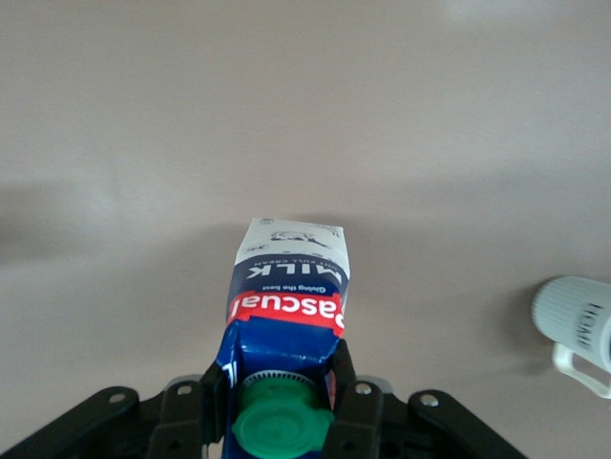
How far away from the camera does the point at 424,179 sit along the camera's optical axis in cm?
39.3

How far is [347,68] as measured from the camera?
0.375 m

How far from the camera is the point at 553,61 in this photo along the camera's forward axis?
0.390 meters

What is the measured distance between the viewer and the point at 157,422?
107 mm

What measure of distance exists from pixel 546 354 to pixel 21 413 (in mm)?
583

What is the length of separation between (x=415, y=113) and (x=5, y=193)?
0.422 m

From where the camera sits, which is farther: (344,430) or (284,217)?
(284,217)

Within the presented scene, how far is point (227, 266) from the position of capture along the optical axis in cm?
38.8

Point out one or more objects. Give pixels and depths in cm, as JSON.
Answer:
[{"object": "green cap", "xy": [278, 420], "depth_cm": 12.5}]

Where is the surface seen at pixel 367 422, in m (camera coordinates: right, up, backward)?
(0.015, -0.048, -0.094)

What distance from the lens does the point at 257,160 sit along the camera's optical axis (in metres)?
0.378

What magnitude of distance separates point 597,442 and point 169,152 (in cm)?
59.5

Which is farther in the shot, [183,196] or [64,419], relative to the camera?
[183,196]

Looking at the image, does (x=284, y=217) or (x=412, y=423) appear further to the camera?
(x=284, y=217)

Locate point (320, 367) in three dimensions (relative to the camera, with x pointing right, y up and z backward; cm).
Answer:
(0.4, -4.8, -13.3)

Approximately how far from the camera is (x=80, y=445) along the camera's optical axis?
0.091 m

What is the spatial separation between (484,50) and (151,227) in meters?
0.391

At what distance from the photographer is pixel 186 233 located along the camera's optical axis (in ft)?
1.249
